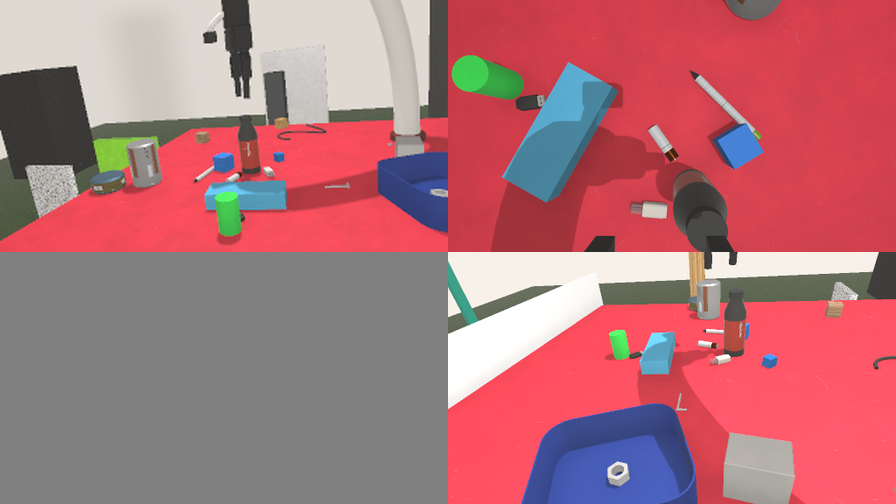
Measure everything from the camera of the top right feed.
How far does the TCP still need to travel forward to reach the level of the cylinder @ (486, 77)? around 13.9 cm
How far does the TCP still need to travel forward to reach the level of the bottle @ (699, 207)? around 6.2 cm
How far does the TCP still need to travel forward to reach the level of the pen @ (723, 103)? around 18.9 cm
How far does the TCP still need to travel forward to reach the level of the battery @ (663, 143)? around 18.4 cm
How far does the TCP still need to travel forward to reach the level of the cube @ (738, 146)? around 15.8 cm
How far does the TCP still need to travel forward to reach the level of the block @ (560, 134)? around 16.7 cm
